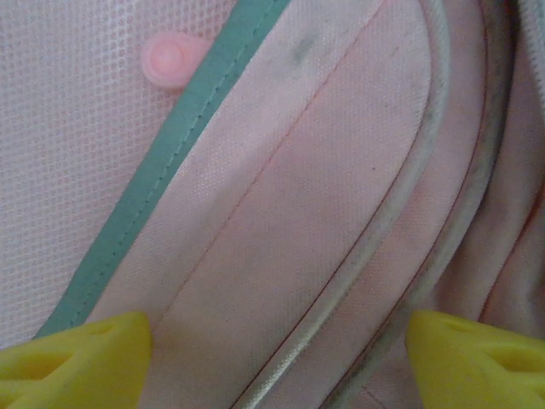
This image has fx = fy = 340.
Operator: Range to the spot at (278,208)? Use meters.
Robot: 0.093 metres
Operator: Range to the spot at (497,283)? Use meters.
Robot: 0.094 metres
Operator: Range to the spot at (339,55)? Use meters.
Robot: 0.086 metres
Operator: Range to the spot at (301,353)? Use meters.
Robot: 0.096 metres
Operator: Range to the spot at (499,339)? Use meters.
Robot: 0.072 metres
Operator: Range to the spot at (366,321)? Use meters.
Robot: 0.098 metres
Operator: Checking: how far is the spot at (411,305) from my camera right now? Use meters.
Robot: 0.096 metres
